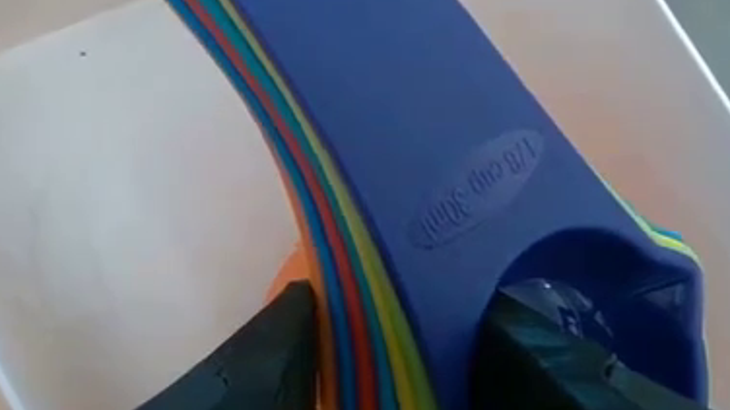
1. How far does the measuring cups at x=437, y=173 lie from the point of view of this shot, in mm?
About 91 mm
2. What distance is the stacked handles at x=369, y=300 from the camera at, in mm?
About 90 mm
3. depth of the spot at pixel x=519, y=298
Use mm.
About 103 mm
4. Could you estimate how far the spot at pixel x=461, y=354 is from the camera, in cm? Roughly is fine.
About 9 cm
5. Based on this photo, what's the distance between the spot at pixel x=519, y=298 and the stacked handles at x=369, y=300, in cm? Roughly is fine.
About 3 cm
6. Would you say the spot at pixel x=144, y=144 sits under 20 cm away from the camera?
Yep
